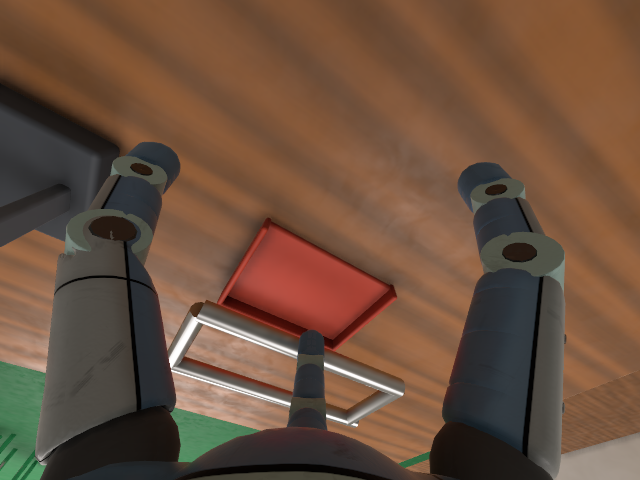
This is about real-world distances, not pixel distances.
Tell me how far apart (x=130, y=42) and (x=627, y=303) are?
0.557 meters

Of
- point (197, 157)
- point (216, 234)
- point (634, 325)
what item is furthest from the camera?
point (634, 325)

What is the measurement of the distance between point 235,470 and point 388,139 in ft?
0.706

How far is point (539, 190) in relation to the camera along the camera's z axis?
223 mm

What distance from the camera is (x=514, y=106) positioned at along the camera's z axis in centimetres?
18.7

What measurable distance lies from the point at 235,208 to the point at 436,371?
0.384 m

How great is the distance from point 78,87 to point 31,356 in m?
0.449

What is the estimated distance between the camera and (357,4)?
0.157 meters

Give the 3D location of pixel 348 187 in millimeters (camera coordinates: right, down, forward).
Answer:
(26, -47, 225)

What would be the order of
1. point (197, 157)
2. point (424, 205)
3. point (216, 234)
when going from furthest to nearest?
1. point (216, 234)
2. point (424, 205)
3. point (197, 157)

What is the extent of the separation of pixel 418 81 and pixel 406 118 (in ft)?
0.080

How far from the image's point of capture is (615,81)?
0.581 feet

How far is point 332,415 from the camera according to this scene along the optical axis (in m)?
0.258

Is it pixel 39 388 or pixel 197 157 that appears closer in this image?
pixel 197 157

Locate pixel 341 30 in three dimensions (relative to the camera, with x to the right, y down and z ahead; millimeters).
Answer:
(14, -138, 165)

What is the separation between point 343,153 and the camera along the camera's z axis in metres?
0.208

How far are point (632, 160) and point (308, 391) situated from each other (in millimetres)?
313

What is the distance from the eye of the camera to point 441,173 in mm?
216

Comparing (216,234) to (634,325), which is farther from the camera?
(634,325)

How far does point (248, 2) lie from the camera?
0.518ft

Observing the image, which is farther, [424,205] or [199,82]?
[424,205]

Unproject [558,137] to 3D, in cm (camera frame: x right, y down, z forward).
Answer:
(19.0, -8.2, 19.8)

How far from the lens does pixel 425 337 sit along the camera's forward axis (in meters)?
0.343
